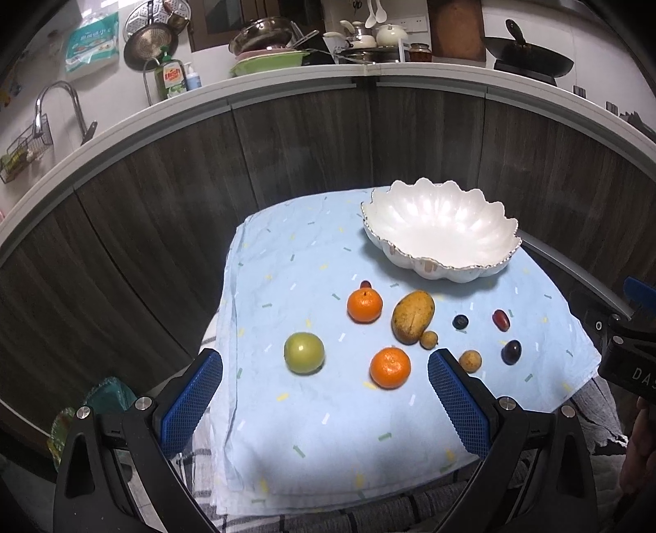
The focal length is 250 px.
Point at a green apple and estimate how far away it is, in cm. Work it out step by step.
Position in the image: (304, 353)
Endpoints: (283, 353), (324, 353)
Size in pixels = 324 - 283 = 41 px
Physical size ≈ 4.5 cm
Distance from the camera = focal length * physical size / size in pixels = 250 * 4.5 / 41 = 27.4 cm
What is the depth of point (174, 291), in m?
0.582
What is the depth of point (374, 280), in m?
0.382
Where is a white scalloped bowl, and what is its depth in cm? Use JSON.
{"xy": [441, 234], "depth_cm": 43.7}
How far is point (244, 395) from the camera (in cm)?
26.4
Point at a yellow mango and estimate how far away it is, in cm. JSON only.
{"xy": [412, 317], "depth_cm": 28.9}
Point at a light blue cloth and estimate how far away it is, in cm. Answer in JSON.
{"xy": [328, 410], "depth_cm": 24.5}
